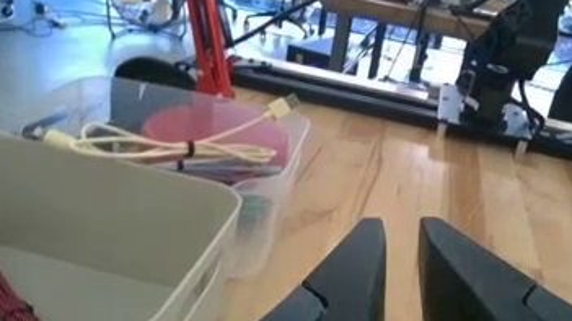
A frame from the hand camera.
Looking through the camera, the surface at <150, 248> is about 34.2 cm away.
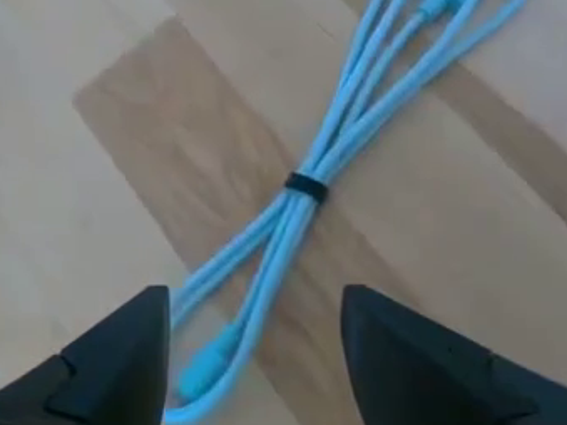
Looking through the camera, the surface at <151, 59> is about 18.5 cm away.
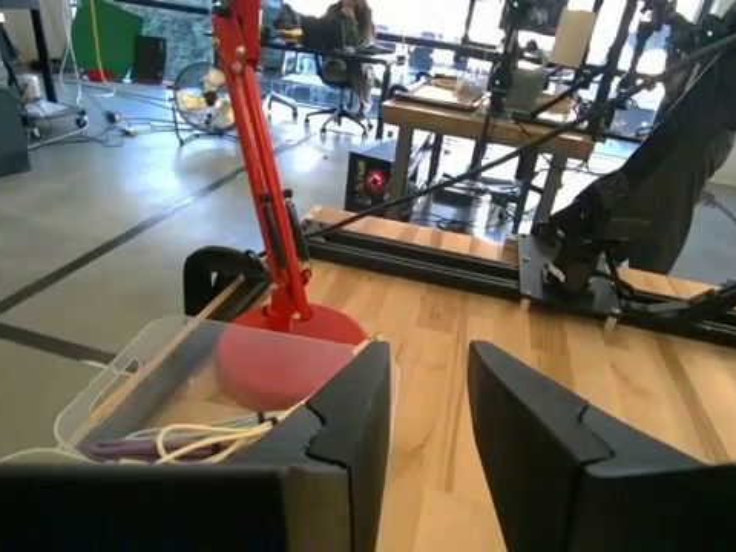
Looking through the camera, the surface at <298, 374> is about 39.4 cm away.
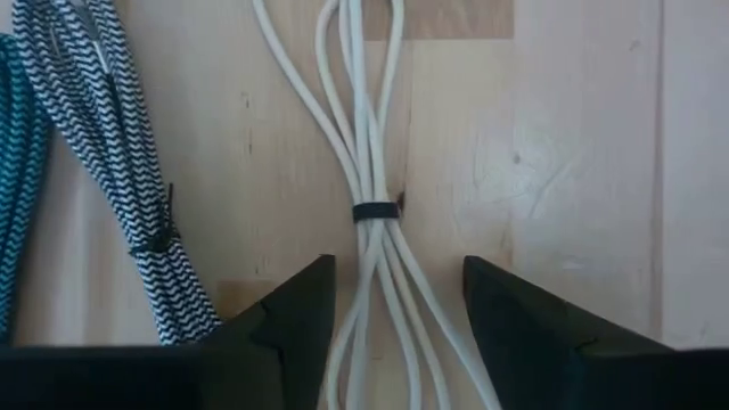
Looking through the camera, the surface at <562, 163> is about 11.0 cm away.
